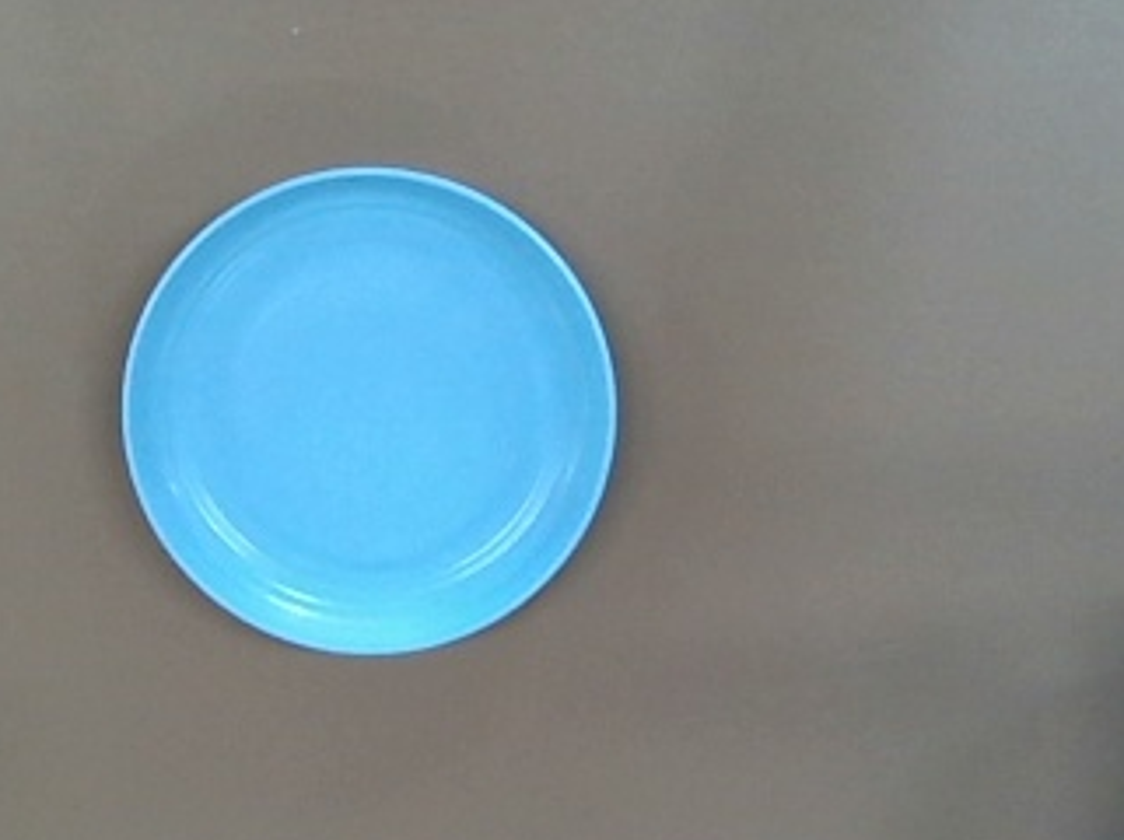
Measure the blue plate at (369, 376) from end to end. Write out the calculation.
True span: about 20.1 cm
Opposite edges: (124, 411), (614, 411)
Span in the image = 614 - 124 = 490 px
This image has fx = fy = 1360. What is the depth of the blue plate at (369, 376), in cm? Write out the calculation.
Distance = focal length * true span / span in the image = 1360 * 20.1 / 490 = 55.8 cm
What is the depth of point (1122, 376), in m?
0.57
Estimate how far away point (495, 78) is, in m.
0.54
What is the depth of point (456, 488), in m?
0.57
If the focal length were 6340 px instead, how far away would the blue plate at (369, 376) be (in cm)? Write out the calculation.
Distance = focal length * true span / span in the image = 6340 * 20.1 / 490 = 260.1 cm
